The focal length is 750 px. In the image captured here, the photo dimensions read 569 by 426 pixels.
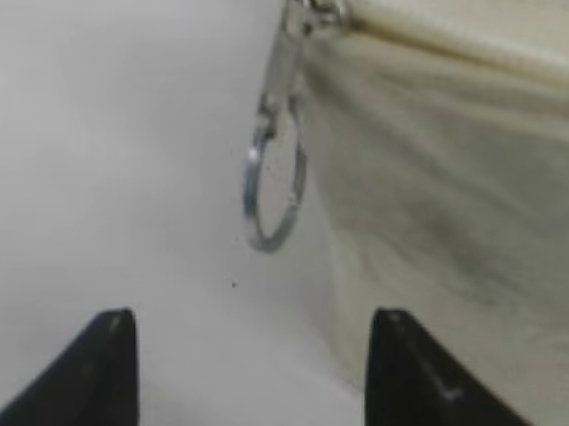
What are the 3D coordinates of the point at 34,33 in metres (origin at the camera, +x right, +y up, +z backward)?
(-0.118, 0.085, -0.346)

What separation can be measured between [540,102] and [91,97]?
24.3 cm

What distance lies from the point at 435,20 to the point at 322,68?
0.022 metres

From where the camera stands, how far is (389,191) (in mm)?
131

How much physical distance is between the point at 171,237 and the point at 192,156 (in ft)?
0.127

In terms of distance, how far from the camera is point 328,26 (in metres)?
0.117

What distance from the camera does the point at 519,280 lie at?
5.14 inches

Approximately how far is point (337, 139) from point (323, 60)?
1.5 centimetres

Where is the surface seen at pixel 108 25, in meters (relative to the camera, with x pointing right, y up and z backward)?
(-0.082, 0.088, -0.344)

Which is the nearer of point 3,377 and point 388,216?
point 388,216

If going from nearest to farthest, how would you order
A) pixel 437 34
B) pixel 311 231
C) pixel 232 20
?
pixel 437 34 < pixel 311 231 < pixel 232 20

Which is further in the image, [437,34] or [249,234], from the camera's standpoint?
[249,234]

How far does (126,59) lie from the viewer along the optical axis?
0.328m

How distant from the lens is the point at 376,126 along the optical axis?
4.81 inches

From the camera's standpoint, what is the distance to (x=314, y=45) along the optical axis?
4.79 inches

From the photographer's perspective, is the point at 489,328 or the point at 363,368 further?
the point at 363,368

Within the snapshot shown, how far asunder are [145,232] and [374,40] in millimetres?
169

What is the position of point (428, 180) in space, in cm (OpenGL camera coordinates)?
(2.3, 0.5, -12.3)

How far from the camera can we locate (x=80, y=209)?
277mm

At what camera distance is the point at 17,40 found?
344 mm

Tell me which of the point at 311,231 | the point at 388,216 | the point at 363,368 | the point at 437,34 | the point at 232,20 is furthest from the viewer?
the point at 232,20

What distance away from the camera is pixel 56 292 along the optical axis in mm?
255

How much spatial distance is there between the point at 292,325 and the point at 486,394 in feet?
0.481
